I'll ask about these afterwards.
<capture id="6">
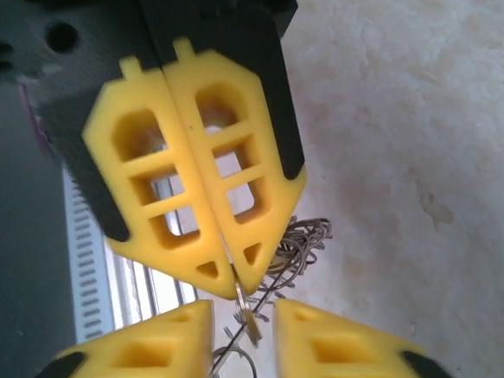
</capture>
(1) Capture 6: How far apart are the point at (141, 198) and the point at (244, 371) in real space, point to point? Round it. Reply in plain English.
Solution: Going straight from the point at (141, 198) to the point at (244, 371) covers 30 centimeters.
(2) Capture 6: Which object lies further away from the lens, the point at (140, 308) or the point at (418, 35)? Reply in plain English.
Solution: Between the point at (418, 35) and the point at (140, 308), the one that lies farther from the camera is the point at (418, 35).
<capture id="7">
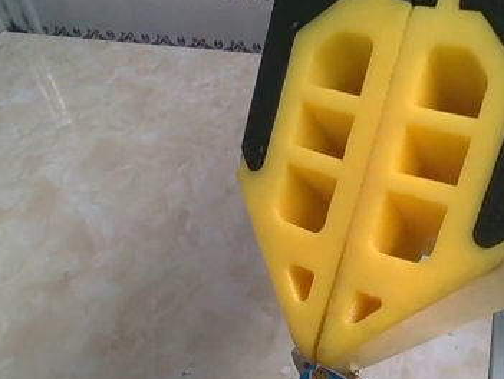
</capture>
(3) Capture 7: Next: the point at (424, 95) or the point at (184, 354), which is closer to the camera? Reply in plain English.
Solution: Of the two, the point at (424, 95) and the point at (184, 354), the one nearest the camera is the point at (424, 95).
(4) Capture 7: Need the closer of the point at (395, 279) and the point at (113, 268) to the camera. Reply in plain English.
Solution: Of the point at (395, 279) and the point at (113, 268), the one in front from the camera's view is the point at (395, 279).
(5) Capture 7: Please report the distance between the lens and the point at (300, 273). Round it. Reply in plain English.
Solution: The camera is separated from the point at (300, 273) by 10 centimeters.
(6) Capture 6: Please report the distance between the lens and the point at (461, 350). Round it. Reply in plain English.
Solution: The point at (461, 350) sits 32 centimeters from the camera.
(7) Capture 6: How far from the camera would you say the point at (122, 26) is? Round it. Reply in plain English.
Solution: Looking through the camera, the point at (122, 26) is about 7 centimeters away.
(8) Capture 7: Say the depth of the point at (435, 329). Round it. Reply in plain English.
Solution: In camera coordinates, the point at (435, 329) has a depth of 10 centimeters.
